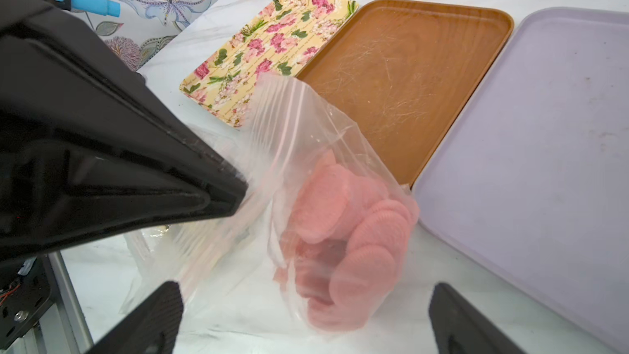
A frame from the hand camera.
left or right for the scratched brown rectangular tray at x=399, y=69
Right.
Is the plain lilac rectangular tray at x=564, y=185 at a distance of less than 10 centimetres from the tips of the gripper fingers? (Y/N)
N.
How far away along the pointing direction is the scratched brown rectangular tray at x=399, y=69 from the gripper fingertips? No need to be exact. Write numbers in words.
Thirty-one centimetres.
